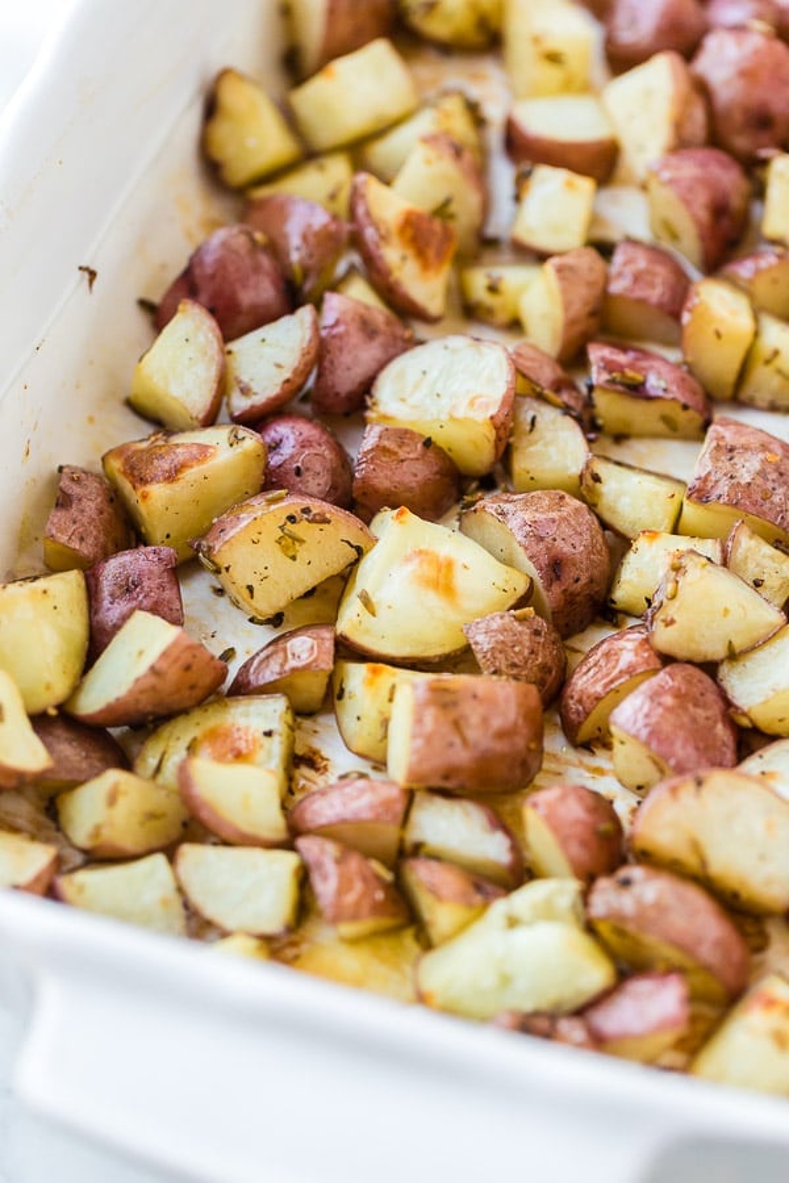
**Question:** How much jaw opening does the potato wedge at (279, 548) require? No need to be exact. Tell me briefly.
**Answer:** Somewhere near 1 in.

**Question:** How far from the potato piece with red skin at (669, 931) is the potato wedge at (279, 548)? No need to be exact. Tell me briefly.
**Answer:** About 5 in, straight-line.

**Question:** With the gripper opened to 0.6 in, will the red potato at (230, 283) fit between the fingers? Write 1 for yes and 0 for no.
**Answer:** 0

